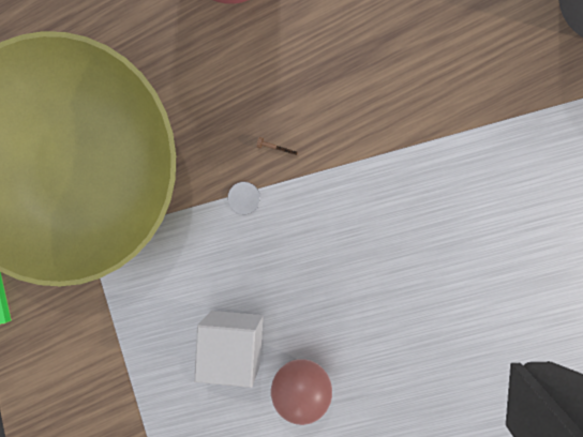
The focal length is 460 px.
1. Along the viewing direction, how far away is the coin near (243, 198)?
about 31.1 centimetres
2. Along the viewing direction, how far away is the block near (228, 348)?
about 28.3 centimetres
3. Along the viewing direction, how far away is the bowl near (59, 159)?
about 31.8 centimetres
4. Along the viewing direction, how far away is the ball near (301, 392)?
about 27.9 centimetres
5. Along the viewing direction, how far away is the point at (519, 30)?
about 29.4 centimetres
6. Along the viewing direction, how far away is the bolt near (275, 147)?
about 30.5 centimetres
